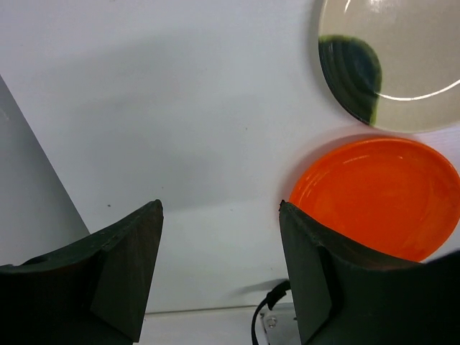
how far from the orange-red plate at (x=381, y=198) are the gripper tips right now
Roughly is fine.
7 in.

